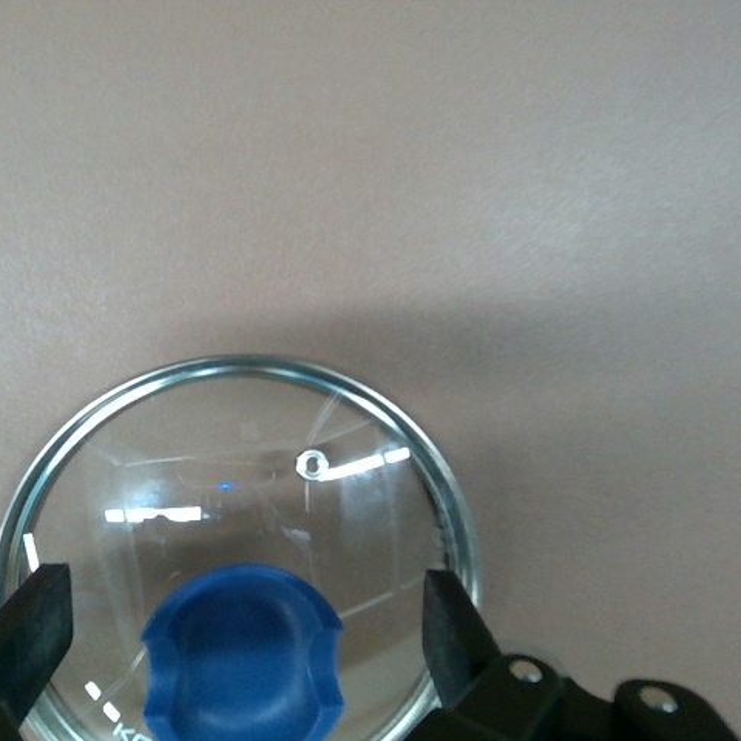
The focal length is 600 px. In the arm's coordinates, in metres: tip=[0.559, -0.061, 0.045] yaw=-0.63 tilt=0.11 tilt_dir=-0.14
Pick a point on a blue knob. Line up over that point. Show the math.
Blue knob: pixel (243, 658)
Going straight down, the gripper lands at: (247, 593)
Offset right in the image ≈ -0.001 m
Offset up in the image ≈ -0.018 m
Image right, in the arm's axes = (cos(yaw), sin(yaw)) = (cos(-0.63), sin(-0.63)) = (0.808, -0.589)
Image up, in the arm's axes = (-sin(yaw), cos(yaw)) = (0.589, 0.808)
Move = offset right * image right + offset up * image up = -0.001 * (0.808, -0.589) + (-0.018) * (0.589, 0.808) = (-0.011, -0.014) m
Target = tip + move = (0.559, -0.061) + (-0.011, -0.014) = (0.548, -0.075) m
Length of the move = sqrt((-0.011)^2 + (-0.014)^2) = 0.018 m
Lined up before the move (within 0.02 m)? 0.018 < 0.02, so yes
